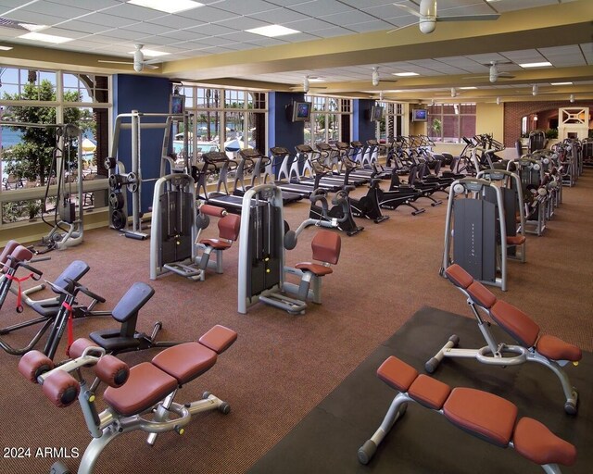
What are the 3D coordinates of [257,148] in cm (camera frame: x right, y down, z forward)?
(-96, -217, 1167)

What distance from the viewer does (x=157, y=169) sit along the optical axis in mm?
8359

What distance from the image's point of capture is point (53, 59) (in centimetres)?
644

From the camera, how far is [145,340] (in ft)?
11.1

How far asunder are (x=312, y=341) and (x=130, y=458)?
5.37 ft

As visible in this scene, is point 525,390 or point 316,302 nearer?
point 525,390

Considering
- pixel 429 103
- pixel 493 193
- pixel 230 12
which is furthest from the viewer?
pixel 429 103

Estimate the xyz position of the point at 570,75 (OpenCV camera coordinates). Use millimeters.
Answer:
(5028, -2969, 8750)

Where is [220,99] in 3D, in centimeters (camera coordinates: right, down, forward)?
(-166, -302, 1046)

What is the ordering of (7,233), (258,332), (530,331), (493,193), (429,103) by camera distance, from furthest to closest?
(429,103) > (7,233) > (493,193) > (258,332) > (530,331)

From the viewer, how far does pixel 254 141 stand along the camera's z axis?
11.6m

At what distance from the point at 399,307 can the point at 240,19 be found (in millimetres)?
3231

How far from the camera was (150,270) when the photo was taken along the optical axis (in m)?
5.09

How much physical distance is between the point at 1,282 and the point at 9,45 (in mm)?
3766

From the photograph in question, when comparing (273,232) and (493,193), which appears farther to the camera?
(493,193)

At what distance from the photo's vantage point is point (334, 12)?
4.51 meters

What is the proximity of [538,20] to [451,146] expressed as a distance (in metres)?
15.7

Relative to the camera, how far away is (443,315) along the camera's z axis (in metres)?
4.12

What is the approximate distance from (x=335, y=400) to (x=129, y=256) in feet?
12.8

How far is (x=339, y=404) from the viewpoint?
111 inches

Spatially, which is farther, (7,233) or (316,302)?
(7,233)

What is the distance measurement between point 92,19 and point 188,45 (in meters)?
1.55

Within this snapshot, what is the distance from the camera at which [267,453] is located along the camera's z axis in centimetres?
241
